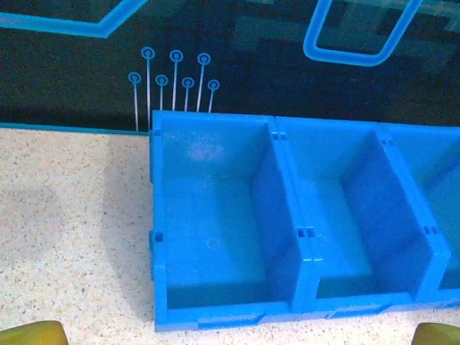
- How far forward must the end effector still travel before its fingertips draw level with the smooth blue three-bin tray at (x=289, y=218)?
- 0.264 m
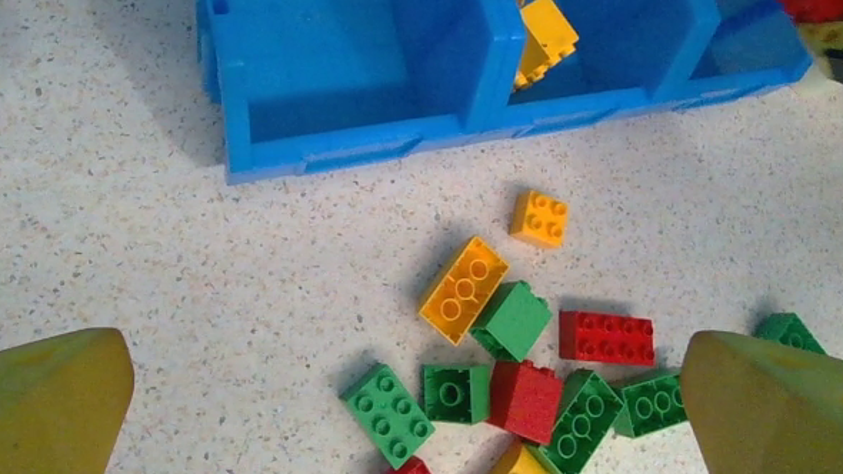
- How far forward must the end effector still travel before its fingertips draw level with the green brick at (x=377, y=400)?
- 0.152 m
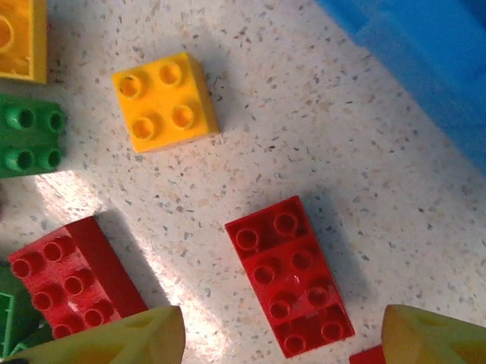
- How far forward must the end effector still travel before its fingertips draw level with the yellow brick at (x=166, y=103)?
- 0.063 m
